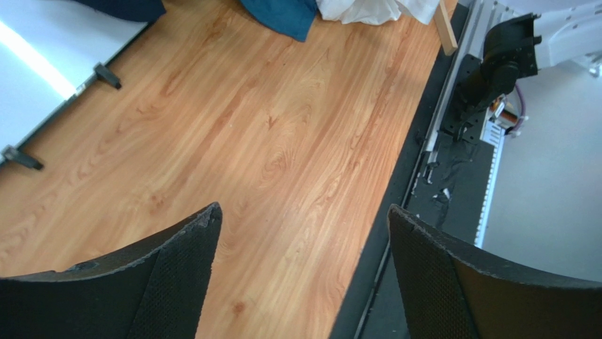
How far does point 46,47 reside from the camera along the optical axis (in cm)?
37.3

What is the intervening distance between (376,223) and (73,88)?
0.446 meters

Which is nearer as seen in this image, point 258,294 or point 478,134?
point 258,294

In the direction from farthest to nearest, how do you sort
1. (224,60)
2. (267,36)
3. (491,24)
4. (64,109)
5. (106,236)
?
(491,24)
(267,36)
(224,60)
(64,109)
(106,236)

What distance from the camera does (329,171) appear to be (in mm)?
455

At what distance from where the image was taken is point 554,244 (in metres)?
0.484

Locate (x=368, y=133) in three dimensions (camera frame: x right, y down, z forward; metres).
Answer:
(0.103, -0.063, 0.494)

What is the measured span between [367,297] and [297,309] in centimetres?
9.6

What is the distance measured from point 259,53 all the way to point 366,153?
24.1 cm

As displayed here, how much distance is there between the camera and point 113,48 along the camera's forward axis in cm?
42.2

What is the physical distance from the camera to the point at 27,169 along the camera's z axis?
0.374 metres

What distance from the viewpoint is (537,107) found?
588 mm

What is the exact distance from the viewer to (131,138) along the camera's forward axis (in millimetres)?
414

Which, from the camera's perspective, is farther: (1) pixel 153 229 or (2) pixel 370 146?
(2) pixel 370 146

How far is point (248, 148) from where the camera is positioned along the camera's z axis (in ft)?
1.455

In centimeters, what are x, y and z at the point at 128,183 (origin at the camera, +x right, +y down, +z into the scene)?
(-22.9, 1.5, 39.3)

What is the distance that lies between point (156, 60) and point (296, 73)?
0.217 m

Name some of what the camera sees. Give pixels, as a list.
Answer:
- t-shirt (367, 10)
